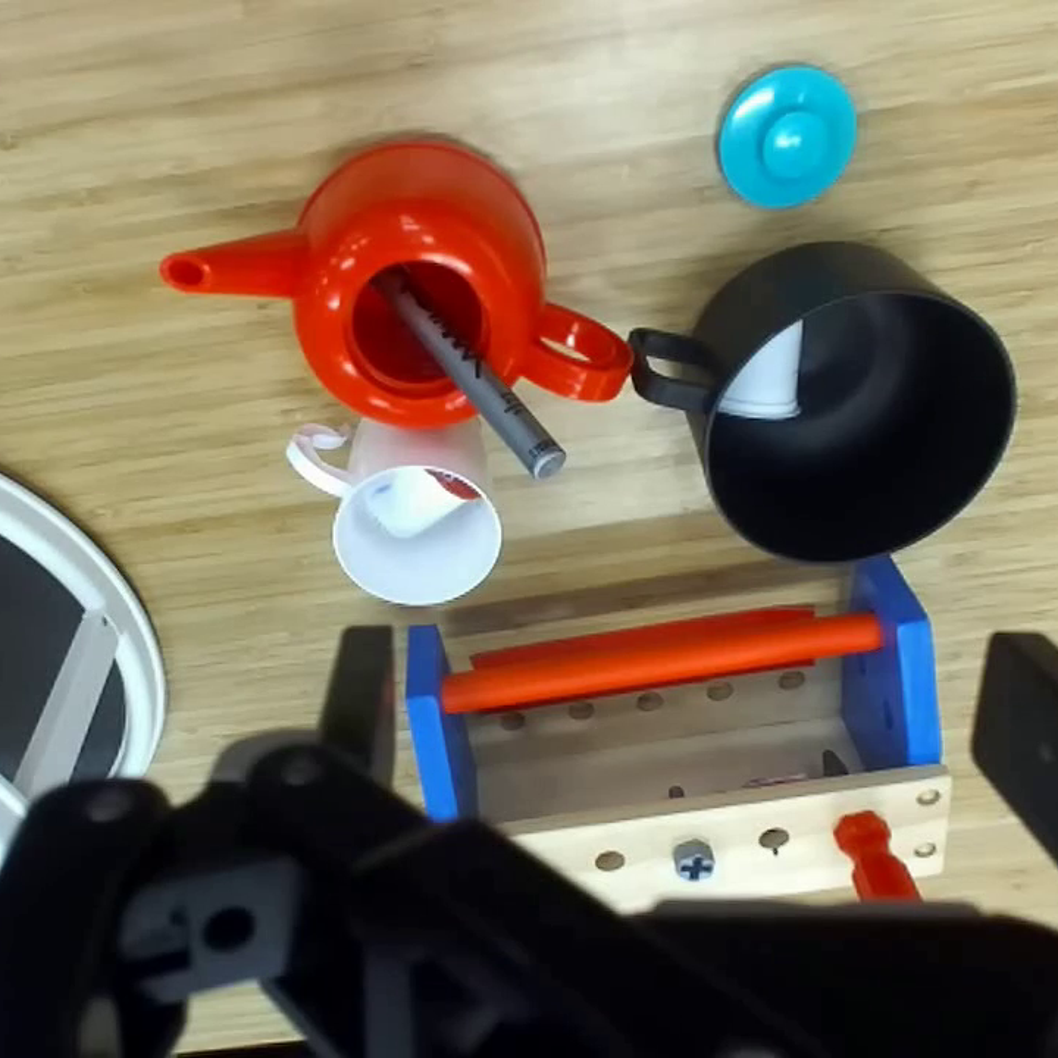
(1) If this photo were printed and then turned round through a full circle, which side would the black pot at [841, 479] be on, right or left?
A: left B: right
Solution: B
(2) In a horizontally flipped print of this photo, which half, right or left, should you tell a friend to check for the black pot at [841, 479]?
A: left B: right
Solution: A
